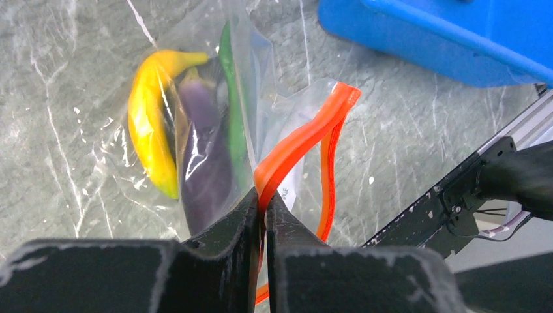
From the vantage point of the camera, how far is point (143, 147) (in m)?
0.271

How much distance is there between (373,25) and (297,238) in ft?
1.038

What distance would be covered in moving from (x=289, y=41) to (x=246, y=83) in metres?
0.084

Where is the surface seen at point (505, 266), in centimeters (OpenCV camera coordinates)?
(25.3, 11.9, 30.6)

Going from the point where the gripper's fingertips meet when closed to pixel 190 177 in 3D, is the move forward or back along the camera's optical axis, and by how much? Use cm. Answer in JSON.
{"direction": "forward", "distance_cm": 13.9}

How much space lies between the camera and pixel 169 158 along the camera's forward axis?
0.928 ft

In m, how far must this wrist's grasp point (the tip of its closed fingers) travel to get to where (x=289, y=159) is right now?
0.033

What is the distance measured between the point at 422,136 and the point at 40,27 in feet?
1.633

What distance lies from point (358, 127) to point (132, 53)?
29.5 centimetres

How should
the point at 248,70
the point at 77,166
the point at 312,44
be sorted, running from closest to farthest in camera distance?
the point at 77,166 → the point at 248,70 → the point at 312,44

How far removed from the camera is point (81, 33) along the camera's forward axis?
0.280m

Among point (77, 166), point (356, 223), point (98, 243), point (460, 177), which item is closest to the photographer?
point (98, 243)

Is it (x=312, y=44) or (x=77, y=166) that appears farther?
(x=312, y=44)

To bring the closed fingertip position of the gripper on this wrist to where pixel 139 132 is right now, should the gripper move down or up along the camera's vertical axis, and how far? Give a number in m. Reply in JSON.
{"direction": "up", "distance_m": 0.043}

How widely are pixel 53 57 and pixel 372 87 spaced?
0.380 m

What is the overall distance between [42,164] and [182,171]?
0.132 m

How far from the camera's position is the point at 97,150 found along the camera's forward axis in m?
0.286

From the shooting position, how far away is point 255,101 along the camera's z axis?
1.111ft

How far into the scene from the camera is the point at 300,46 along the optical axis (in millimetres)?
366

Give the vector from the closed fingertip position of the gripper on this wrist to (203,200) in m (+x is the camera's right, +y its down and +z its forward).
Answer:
(-0.069, 0.026, 0.143)

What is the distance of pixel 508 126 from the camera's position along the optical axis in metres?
0.513

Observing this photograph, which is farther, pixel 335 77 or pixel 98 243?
pixel 335 77

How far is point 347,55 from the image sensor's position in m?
0.391

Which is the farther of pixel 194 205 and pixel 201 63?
pixel 201 63

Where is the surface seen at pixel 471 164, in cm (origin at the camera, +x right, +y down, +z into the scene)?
(33.2, 1.1, 47.3)

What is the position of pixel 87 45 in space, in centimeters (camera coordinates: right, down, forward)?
(-19.1, -11.4, 28.2)

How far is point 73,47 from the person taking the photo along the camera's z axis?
0.912 ft
